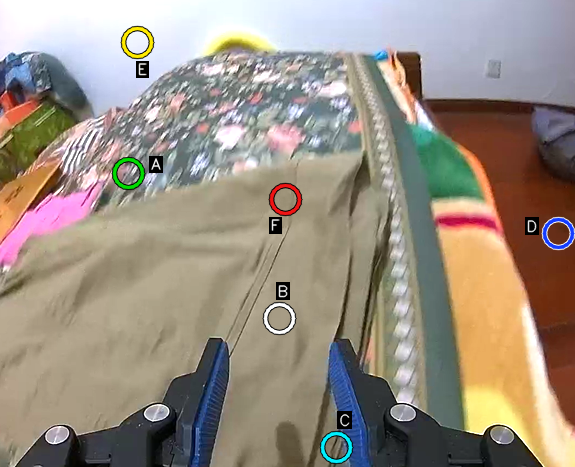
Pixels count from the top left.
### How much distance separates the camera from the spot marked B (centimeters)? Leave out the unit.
22.0

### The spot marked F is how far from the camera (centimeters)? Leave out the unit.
29.3

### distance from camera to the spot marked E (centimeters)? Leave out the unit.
135.8

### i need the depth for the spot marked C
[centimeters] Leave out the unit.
16.2

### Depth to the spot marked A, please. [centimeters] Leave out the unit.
45.3

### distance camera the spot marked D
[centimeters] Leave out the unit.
86.3

